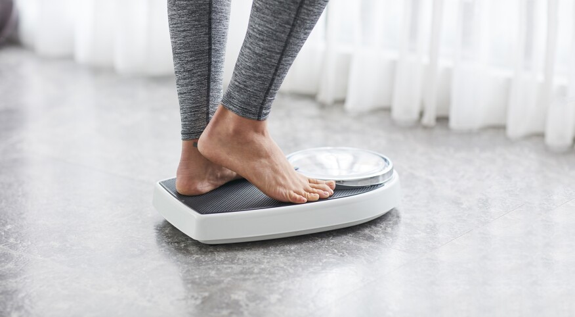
Measure the round glass display panel for me, longest side.
0.6 feet.
Distance of the round glass display panel near <344, 166> relative to the bathroom scale near <286, 218>?
0.6 feet.
What's the distance to the round glass display panel from the camera position?
5.7 feet.
